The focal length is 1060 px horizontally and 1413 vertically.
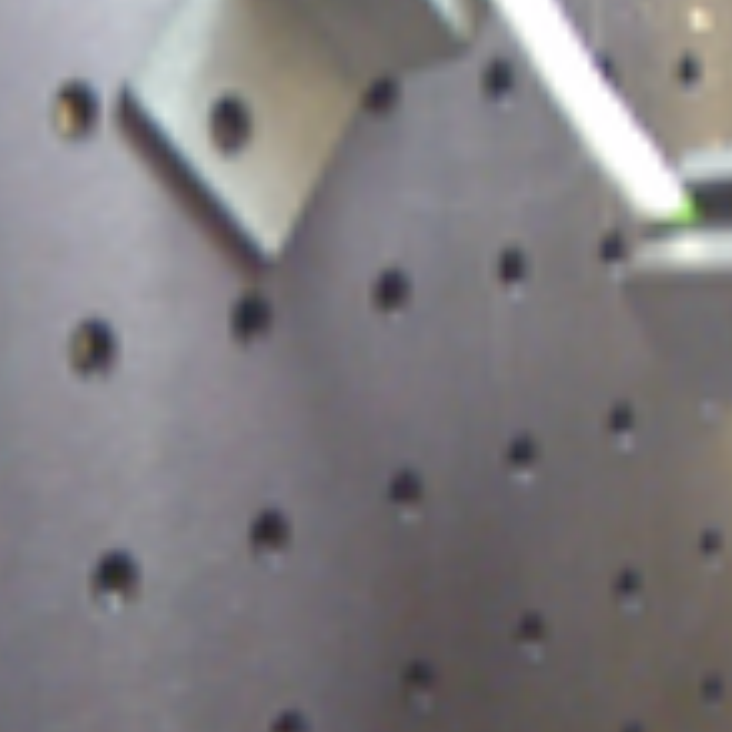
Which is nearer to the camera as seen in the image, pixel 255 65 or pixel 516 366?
pixel 255 65

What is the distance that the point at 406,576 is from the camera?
0.562 feet

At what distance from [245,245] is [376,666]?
0.182 feet

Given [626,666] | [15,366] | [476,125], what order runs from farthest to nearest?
[626,666]
[476,125]
[15,366]

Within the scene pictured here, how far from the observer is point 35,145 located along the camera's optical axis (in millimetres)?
136

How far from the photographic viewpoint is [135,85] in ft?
0.45

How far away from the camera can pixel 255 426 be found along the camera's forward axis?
0.511 feet

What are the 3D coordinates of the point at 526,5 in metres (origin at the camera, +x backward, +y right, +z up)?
(-0.127, 0.020, 0.034)

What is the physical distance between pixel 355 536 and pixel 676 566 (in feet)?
0.25

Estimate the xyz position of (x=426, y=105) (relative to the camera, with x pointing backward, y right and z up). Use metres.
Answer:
(-0.169, 0.010, 0.032)

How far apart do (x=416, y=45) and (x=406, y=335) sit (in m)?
0.04

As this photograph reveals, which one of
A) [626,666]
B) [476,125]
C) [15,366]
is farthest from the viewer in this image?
[626,666]

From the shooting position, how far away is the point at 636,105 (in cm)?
19.5

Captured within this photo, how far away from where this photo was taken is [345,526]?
0.17 metres

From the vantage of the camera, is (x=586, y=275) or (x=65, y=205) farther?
(x=586, y=275)

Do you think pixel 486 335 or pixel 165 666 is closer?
pixel 165 666

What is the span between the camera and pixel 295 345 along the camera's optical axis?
15.8cm

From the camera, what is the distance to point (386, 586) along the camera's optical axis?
0.556ft

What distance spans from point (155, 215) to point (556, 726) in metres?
0.10

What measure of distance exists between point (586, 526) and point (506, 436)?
0.079ft

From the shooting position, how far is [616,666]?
199 millimetres

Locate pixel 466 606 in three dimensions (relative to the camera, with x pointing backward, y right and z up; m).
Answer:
(-0.178, 0.017, -0.031)
